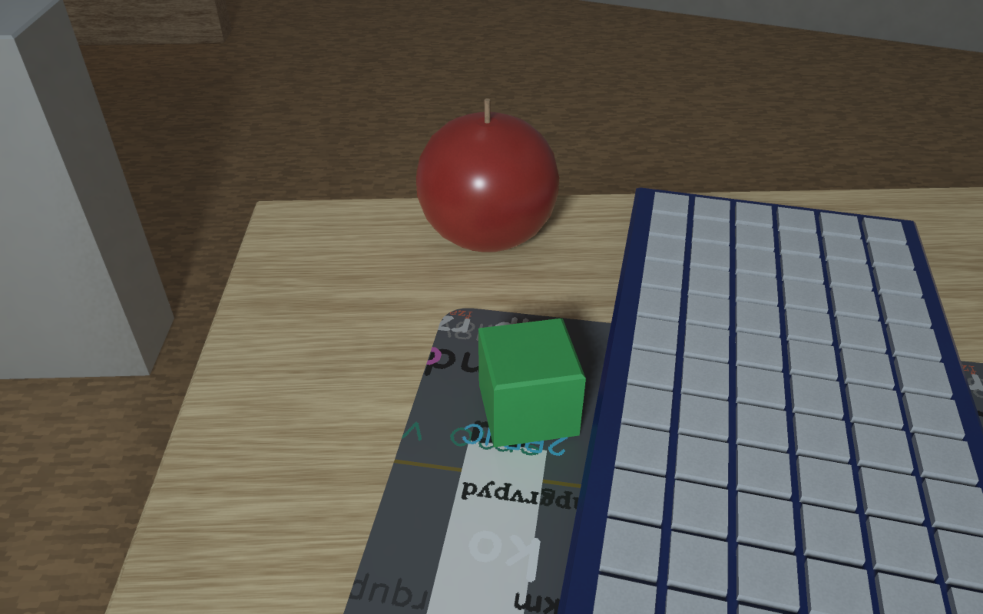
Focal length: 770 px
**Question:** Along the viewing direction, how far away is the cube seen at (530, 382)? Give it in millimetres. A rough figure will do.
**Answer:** Approx. 253 millimeters.

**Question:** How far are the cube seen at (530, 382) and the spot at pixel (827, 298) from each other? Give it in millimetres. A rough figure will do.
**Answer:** Approx. 141 millimeters.

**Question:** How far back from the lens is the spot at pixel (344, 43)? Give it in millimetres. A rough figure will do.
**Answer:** Approx. 2762 millimeters.

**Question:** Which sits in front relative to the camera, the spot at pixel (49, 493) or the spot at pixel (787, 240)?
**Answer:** The spot at pixel (787, 240).

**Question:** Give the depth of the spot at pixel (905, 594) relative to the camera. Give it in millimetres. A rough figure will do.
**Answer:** Approx. 210 millimeters.

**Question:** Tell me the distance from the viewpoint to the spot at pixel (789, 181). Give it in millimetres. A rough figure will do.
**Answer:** Approx. 2024 millimeters.

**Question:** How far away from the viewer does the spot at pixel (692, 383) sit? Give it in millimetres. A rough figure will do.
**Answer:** Approx. 272 millimeters.

